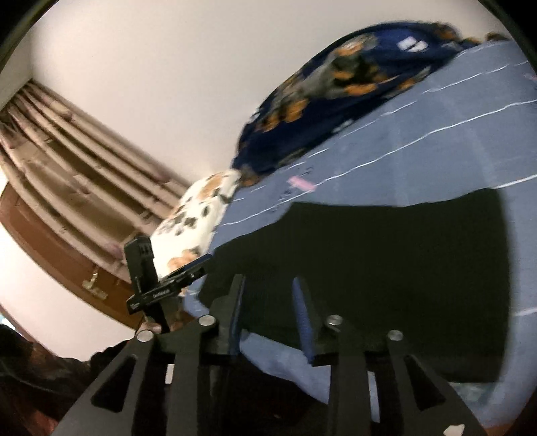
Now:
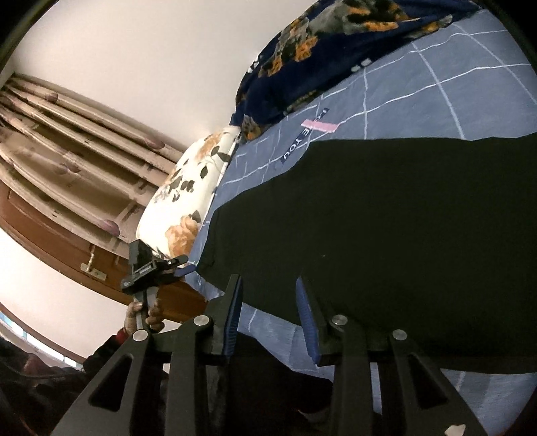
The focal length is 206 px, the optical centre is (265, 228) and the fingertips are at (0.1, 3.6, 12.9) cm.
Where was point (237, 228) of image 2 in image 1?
[232, 267]
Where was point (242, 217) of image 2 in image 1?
[236, 258]
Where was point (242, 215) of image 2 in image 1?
[236, 256]
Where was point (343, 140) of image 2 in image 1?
[315, 204]
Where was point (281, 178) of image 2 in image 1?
[270, 227]
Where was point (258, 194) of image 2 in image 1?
[252, 238]
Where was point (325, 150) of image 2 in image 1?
[302, 210]
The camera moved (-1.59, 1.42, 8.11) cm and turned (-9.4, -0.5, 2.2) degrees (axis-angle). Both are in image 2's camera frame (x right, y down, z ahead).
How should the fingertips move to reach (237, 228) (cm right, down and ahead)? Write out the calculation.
In image 1: (232, 267)
Lens distortion: small
Without the rotation = (232, 267) rotated by (9.4, 0.5, -2.2) degrees = (235, 234)
Disparity in y = 234 - 228 = 6 px, too small to triangulate
Depth by eye: about 35.6 cm
Right of the camera = (x - centre x) * depth / focal length = (237 - 265) * 35.6 / 206 = -4.8 cm
Down from the camera = (y - centre y) * depth / focal length = (228 - 228) * 35.6 / 206 = 0.0 cm
Offset = (right, down, depth) - fingertips = (-4.8, 0.0, 35.6) - (0.1, 3.6, 12.9) = (-4.9, -3.6, 22.7) cm
Between the fingers? no
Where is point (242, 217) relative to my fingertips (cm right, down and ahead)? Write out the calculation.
In image 1: (236, 258)
Lens distortion: small
Without the rotation = (236, 258) rotated by (9.4, 0.5, -2.2) degrees = (239, 225)
Disparity in y = 225 - 217 = 8 px, too small to triangulate
Depth by eye: about 35.6 cm
Right of the camera = (x - centre x) * depth / focal length = (242 - 265) * 35.6 / 206 = -4.0 cm
Down from the camera = (y - centre y) * depth / focal length = (217 - 228) * 35.6 / 206 = -1.9 cm
Offset = (right, down, depth) - fingertips = (-4.0, -1.9, 35.6) - (0.1, 3.6, 12.9) = (-4.1, -5.5, 22.7) cm
Between the fingers? no
